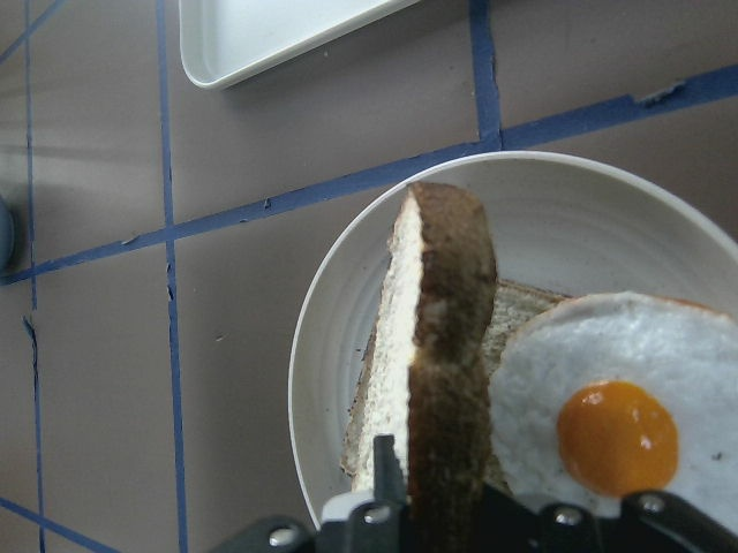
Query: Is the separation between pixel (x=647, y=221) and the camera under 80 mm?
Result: no
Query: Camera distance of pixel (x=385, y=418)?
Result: roughly 15.6 cm
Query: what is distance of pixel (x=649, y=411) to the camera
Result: roughly 15.3 cm
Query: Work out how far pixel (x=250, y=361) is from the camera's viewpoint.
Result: roughly 29.7 cm
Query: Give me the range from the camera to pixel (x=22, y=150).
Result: roughly 48.1 cm
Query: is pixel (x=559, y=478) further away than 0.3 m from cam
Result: no
